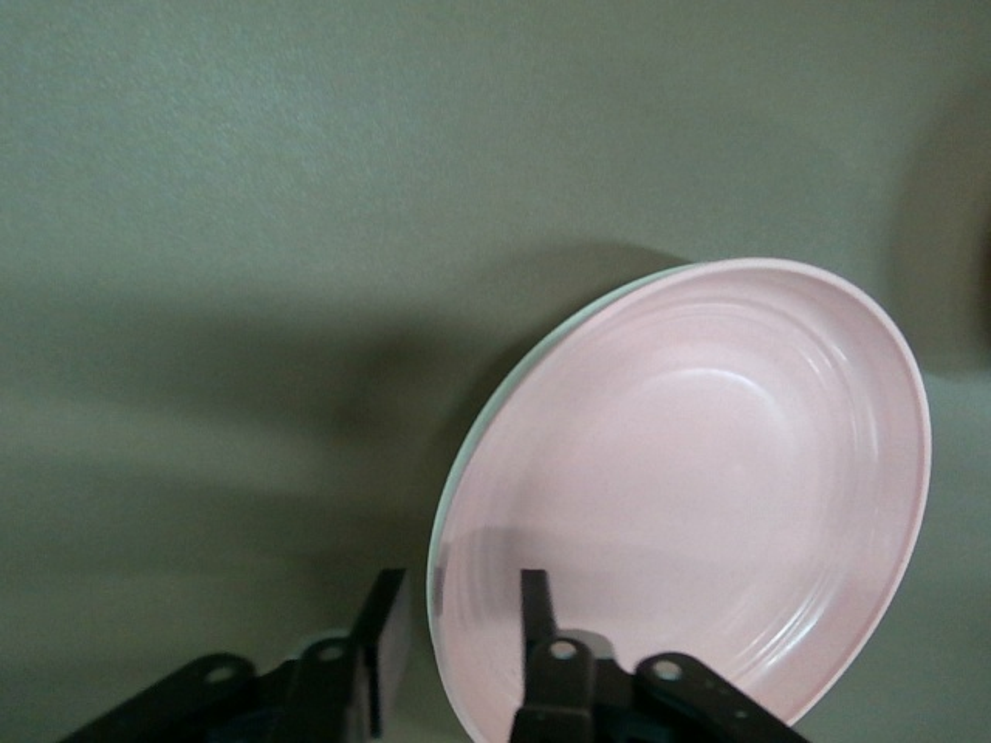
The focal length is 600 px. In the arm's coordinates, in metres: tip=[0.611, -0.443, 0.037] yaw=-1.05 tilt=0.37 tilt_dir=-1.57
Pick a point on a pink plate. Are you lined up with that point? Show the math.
Pink plate: at (706, 452)
Going straight down, the gripper lands at: (443, 561)
Offset right in the image ~ 0.103 m
Offset up in the image ~ 0.016 m
Image right, in the arm's axes = (cos(yaw), sin(yaw)) = (cos(-1.05), sin(-1.05)) = (0.498, -0.867)
Image up, in the arm's axes = (-sin(yaw), cos(yaw)) = (0.867, 0.498)
Move = offset right * image right + offset up * image up = 0.103 * (0.498, -0.867) + 0.016 * (0.867, 0.498) = (0.065, -0.081) m
New position = tip + move = (0.611, -0.443) + (0.065, -0.081) = (0.676, -0.524) m
Distance to move = sqrt(0.065**2 + (-0.081)**2) = 0.104 m
Lined up (within 0.02 m)? 0.104 >= 0.02, so no
